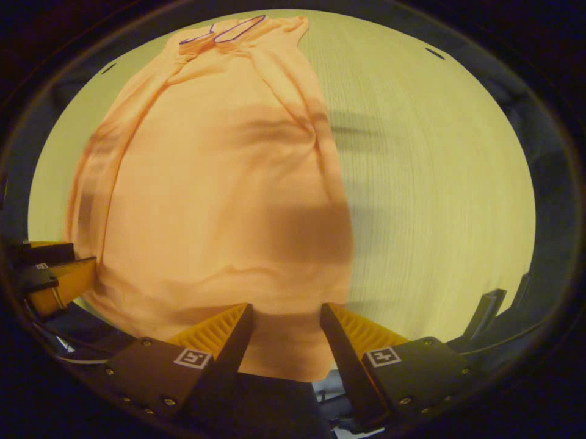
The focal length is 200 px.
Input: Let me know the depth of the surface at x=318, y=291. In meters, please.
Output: About 0.123 m
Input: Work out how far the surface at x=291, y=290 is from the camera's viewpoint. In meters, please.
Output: About 0.122 m
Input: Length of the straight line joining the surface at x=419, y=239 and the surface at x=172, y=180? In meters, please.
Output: About 0.192 m
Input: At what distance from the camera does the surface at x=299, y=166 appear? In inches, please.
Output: About 5.0 in
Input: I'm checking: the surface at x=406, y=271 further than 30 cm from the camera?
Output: No
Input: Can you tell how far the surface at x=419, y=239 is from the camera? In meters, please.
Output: About 0.127 m
